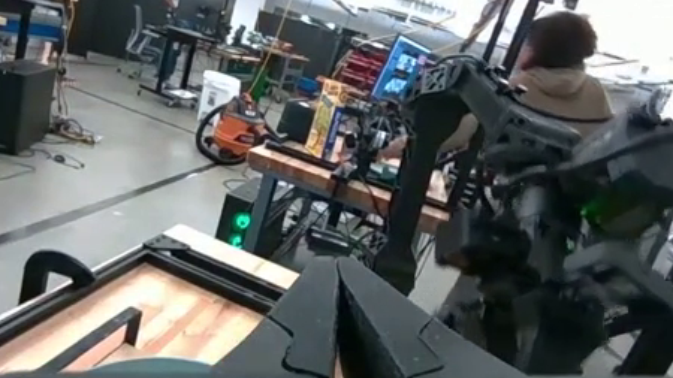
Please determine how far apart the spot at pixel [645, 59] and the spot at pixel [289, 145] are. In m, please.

~4.29 m

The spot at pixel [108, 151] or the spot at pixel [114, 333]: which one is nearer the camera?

the spot at pixel [114, 333]

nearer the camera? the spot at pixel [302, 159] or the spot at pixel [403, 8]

the spot at pixel [302, 159]

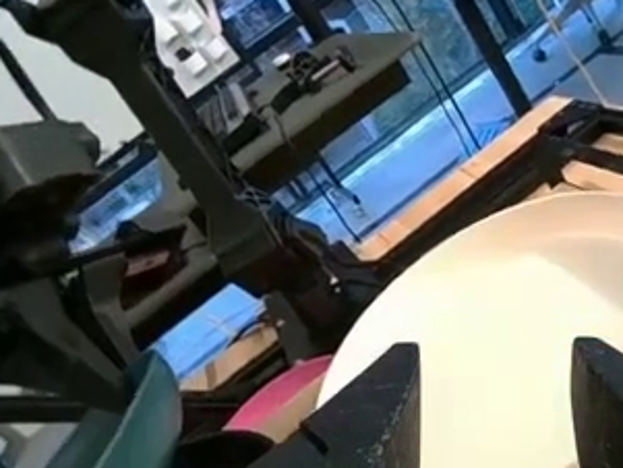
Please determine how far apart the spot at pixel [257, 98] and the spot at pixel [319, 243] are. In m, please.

~0.61 m

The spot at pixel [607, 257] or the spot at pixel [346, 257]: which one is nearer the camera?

the spot at pixel [607, 257]

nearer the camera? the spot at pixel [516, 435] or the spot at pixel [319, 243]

the spot at pixel [516, 435]

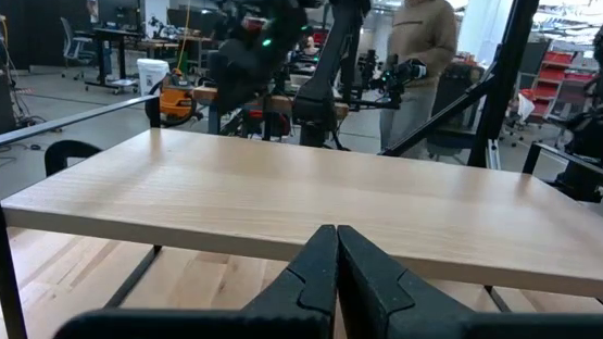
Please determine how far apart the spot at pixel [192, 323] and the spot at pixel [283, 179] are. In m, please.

~0.25 m

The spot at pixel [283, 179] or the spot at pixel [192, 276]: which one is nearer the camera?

the spot at pixel [283, 179]

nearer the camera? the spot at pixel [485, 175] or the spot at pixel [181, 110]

the spot at pixel [485, 175]

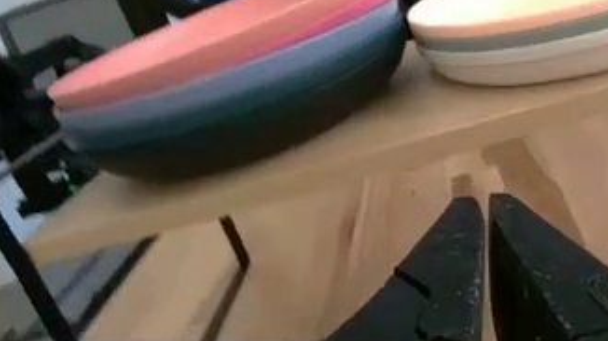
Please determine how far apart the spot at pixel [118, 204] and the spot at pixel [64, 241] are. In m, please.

~0.03 m

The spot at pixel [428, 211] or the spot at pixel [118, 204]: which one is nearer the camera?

the spot at pixel [118, 204]

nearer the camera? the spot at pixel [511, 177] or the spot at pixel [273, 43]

the spot at pixel [273, 43]

